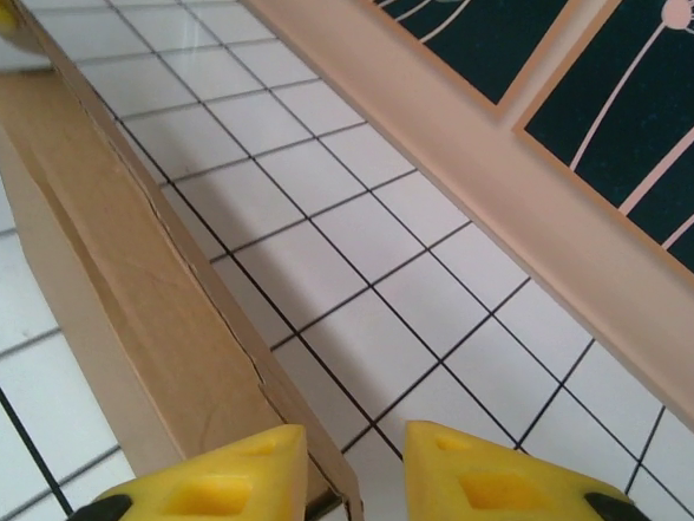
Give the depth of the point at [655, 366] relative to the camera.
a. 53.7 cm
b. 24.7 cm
a. 53.7 cm
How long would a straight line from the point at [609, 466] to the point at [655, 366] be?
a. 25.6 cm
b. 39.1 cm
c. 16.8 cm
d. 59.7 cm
c. 16.8 cm
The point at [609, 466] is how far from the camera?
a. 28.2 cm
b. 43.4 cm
b. 43.4 cm
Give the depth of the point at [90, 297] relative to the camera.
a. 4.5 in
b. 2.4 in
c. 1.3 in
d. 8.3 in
d. 8.3 in
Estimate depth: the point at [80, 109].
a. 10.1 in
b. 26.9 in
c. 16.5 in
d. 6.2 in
a. 10.1 in
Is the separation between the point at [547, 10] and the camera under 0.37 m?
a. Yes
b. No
b. No
